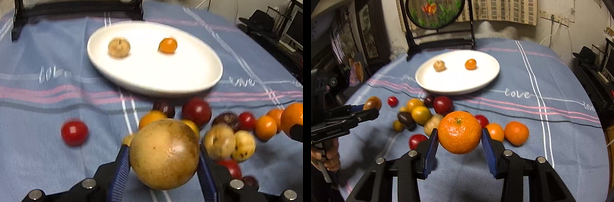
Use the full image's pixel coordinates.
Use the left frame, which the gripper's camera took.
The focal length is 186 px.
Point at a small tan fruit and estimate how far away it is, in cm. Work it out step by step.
Pixel: (119, 47)
Edge pixels: (107, 47), (130, 47)
Apparent span = 130 - 107 = 23 px
Actual span: about 4.2 cm
Distance = focal length * actual span / apparent span = 186 * 4.2 / 23 = 34.0 cm
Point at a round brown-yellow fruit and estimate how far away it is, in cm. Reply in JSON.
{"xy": [164, 155], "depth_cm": 10.4}
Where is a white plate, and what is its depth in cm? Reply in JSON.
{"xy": [186, 78], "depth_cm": 33.4}
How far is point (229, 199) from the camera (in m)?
0.069
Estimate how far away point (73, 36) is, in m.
0.361
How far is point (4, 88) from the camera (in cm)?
21.4
